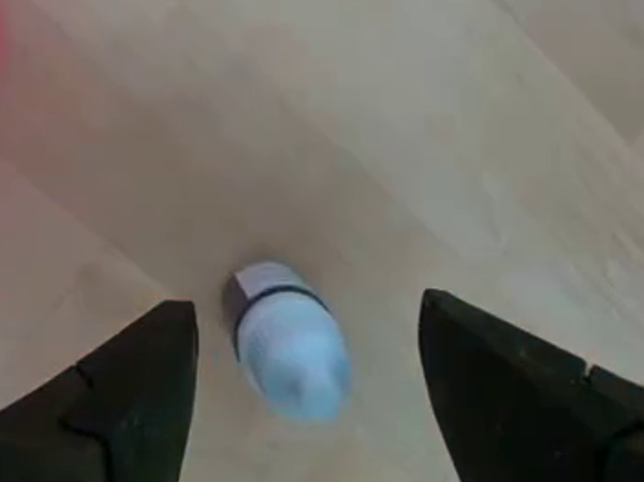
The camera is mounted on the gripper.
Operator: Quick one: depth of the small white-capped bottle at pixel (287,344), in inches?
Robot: ~4.2 in
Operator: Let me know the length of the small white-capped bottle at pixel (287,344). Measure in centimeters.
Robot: ~3.5 cm
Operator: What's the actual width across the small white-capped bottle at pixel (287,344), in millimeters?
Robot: ~21 mm
